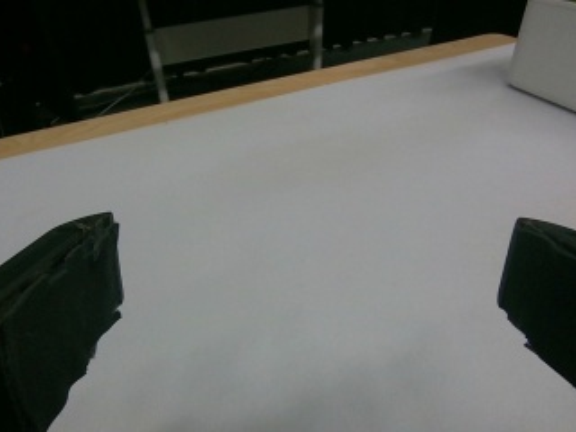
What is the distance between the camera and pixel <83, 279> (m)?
0.074 m
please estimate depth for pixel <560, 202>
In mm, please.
298 mm
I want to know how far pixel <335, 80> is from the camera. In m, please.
0.525 m
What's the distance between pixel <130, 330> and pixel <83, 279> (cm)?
15.8 cm
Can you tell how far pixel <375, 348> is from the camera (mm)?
206 mm
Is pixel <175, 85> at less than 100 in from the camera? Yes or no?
yes
